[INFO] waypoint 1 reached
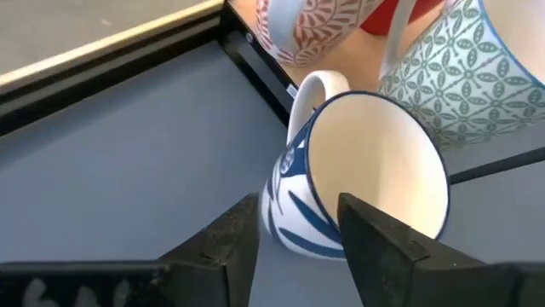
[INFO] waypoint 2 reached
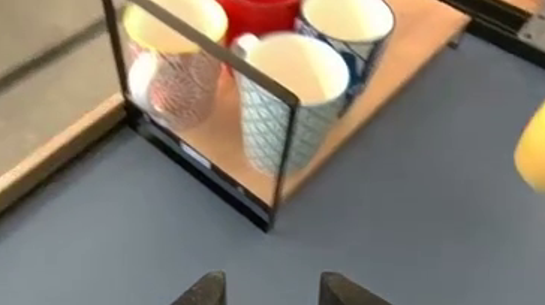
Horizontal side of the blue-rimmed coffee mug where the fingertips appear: left
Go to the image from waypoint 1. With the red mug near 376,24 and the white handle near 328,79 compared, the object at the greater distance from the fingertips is the red mug.
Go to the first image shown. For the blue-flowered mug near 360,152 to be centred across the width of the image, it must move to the left.
